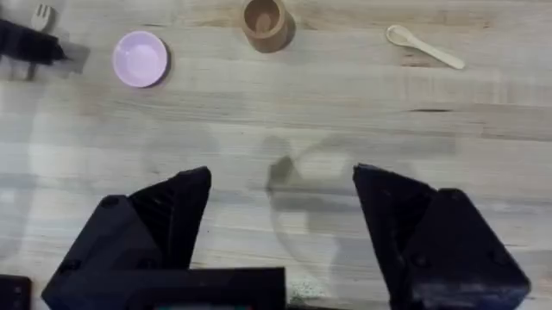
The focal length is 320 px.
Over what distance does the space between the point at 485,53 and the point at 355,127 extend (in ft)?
0.640

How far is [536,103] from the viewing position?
41.3 centimetres

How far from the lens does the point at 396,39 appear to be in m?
0.424

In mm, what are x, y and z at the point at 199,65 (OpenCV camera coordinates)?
(-113, -121, 447)

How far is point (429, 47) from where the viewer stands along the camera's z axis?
1.371 feet

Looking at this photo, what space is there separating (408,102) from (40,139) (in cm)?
53.0

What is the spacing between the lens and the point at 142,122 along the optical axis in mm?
452

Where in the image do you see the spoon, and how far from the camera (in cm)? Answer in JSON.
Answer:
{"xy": [424, 46], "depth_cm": 41.8}

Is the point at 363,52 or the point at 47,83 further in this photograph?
the point at 47,83

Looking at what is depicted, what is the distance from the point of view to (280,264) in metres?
0.435

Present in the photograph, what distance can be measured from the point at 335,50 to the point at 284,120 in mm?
119

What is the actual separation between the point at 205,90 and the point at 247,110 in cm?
6.7

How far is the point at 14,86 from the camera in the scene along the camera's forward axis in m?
0.468

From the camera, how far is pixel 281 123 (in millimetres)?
437

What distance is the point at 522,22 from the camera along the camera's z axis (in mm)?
415

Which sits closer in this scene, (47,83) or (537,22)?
(537,22)

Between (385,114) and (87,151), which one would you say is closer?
(385,114)

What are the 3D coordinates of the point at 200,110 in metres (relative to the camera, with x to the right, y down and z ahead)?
(-0.112, -0.057, 0.446)
